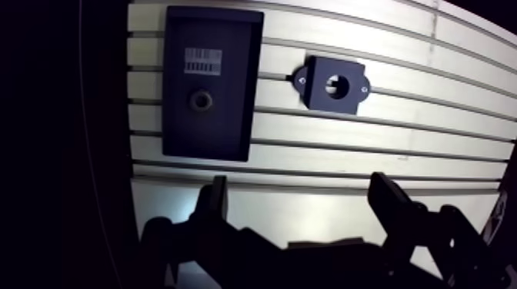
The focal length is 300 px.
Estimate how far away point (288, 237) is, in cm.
51.3
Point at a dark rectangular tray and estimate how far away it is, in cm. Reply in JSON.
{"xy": [208, 134], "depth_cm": 43.1}
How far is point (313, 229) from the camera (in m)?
0.509
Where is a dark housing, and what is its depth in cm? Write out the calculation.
Location: (317, 87)
Opposite edges: (324, 111), (332, 58)
Size in pixels = sqrt((332 - 324)^2 + (111 - 58)^2) = 54 px
True size: about 7.4 cm
Depth = focal length * true size / size in pixels = 300 * 7.4 / 54 = 41.1 cm
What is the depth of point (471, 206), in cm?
51.4
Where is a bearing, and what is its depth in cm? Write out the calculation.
Location: (201, 100)
Opposite edges: (189, 100), (212, 100)
Size in pixels = 212 - 189 = 23 px
True size: about 3.2 cm
Depth = focal length * true size / size in pixels = 300 * 3.2 / 23 = 41.7 cm
